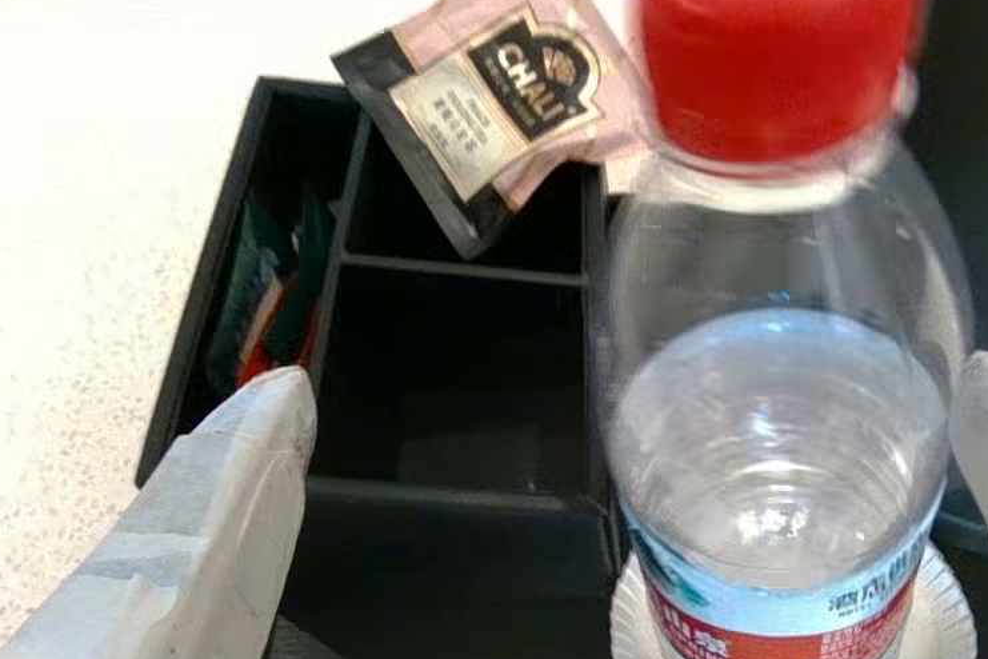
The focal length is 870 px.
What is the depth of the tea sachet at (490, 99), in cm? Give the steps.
Real size ~ 9.3 cm
Edge pixels: (397, 159), (607, 24)
Apparent size = sqrt((607 - 397)**2 + (159 - 24)**2) = 250 px
Distance from the camera = focal length * real size / apparent size = 870 * 9.3 / 250 = 32.4 cm
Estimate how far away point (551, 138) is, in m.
0.31
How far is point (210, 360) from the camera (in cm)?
25.0
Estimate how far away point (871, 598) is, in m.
0.17
